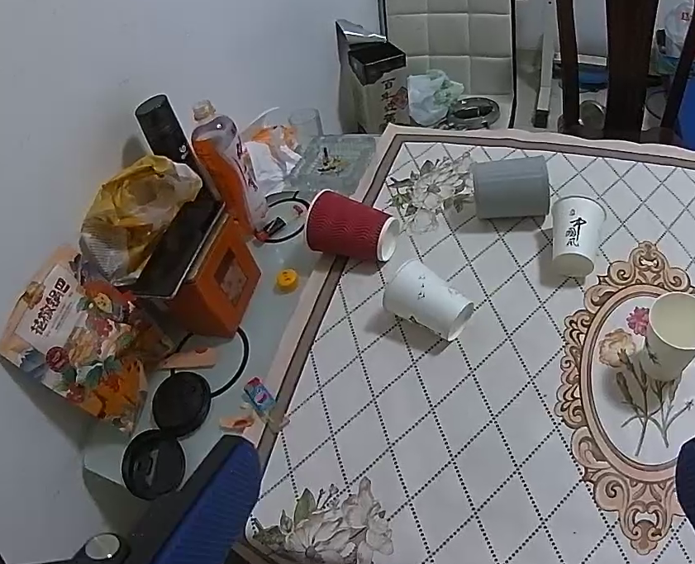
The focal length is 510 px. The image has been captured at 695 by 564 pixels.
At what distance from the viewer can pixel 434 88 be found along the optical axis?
1.383 metres

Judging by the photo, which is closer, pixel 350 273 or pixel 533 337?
pixel 533 337

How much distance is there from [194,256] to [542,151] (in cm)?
56.8

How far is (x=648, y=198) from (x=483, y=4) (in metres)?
0.967

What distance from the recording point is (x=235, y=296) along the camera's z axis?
689 millimetres

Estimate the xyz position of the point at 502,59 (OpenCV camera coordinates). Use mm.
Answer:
(447, -690, 1400)

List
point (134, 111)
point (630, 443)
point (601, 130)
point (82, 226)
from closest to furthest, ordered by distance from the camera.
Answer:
point (630, 443), point (82, 226), point (134, 111), point (601, 130)

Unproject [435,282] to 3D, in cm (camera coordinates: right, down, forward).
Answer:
(10.2, 0.0, 58.0)

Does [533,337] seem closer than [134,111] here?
Yes

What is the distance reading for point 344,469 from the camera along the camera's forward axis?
1.721 ft

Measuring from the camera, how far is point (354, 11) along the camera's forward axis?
4.219ft

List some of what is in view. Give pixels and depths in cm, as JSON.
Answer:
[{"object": "cream paper cup", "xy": [674, 334], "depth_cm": 42.7}, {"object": "grey cup", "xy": [509, 190], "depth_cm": 64.6}, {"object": "orange box", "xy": [218, 278], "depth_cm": 64.5}, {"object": "red ribbed cup", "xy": [348, 234], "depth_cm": 67.0}, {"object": "white cup", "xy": [425, 302], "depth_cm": 57.1}]

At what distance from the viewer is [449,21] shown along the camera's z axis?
1.393 metres

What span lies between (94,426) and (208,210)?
1.130ft

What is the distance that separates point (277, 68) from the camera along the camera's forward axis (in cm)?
102.1

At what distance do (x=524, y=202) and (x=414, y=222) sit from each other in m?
0.166

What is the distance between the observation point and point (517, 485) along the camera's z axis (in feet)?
1.516

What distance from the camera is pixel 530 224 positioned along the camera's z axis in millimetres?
682
